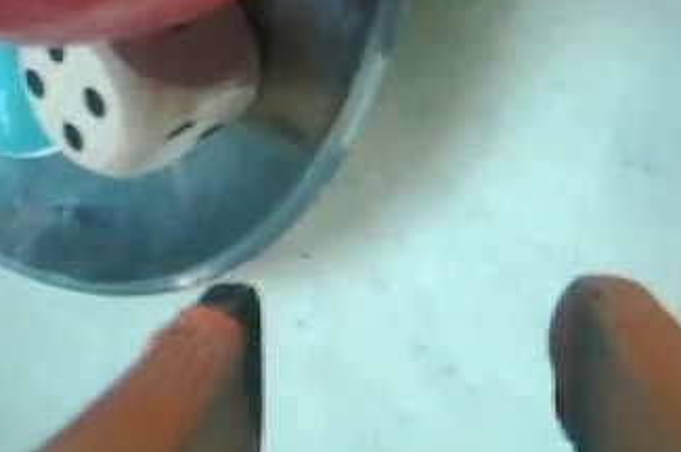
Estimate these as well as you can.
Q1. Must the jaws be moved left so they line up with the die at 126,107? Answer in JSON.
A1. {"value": true}

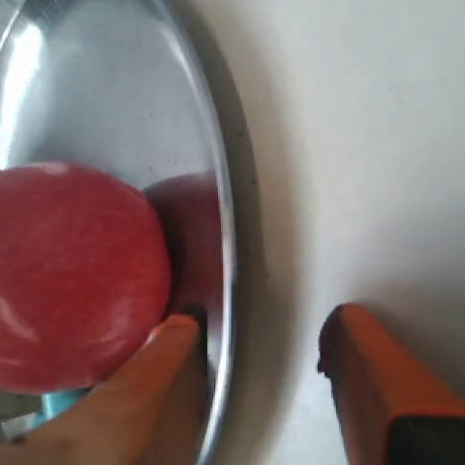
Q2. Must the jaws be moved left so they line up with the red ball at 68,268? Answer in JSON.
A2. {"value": true}

